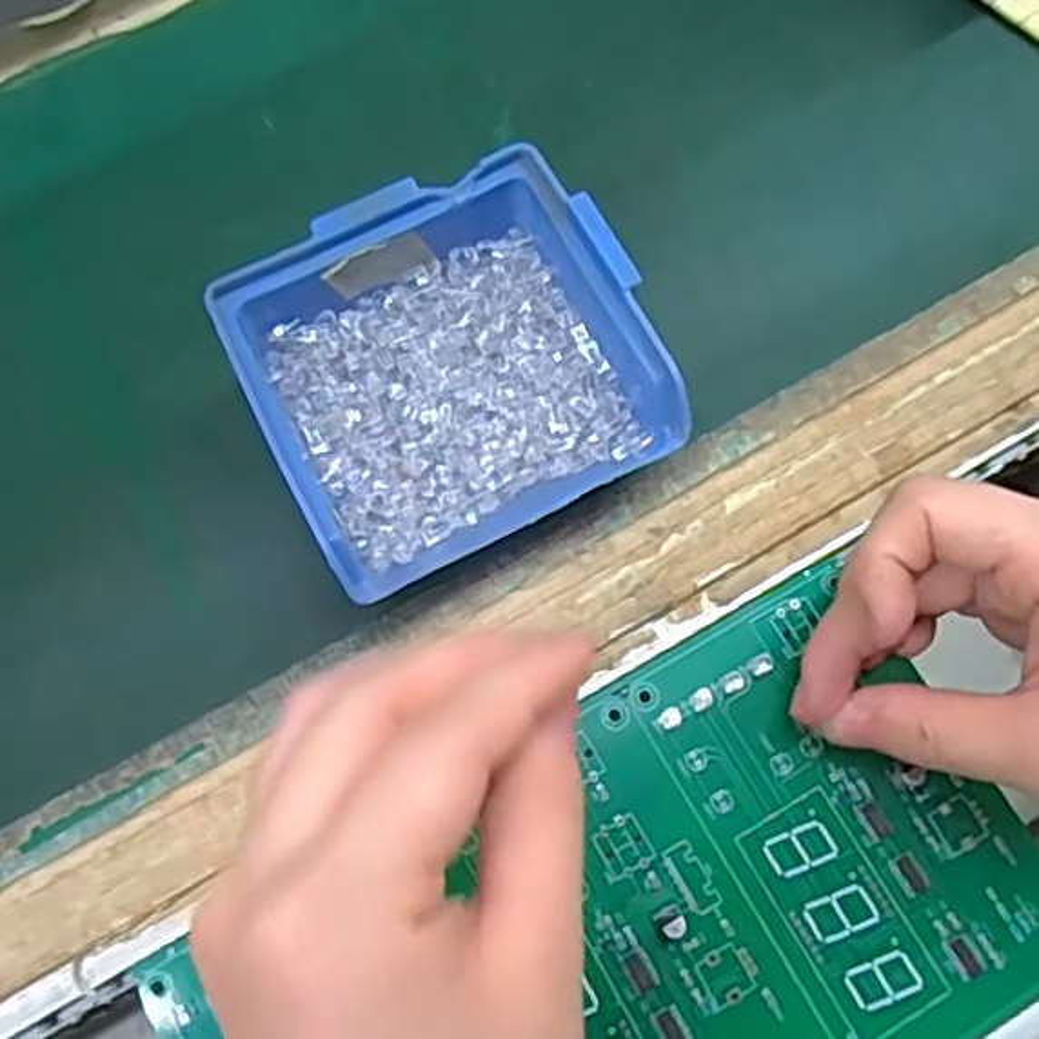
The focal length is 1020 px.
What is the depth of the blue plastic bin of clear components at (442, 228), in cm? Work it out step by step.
Edge pixels: (270, 448), (636, 267)
True span ≈ 11.6 cm
Apparent span = √((636 - 270)² + (448 - 267)²) = 408 px
Depth = focal length × true span / apparent span = 1020 × 11.6 / 408 = 29.0 cm
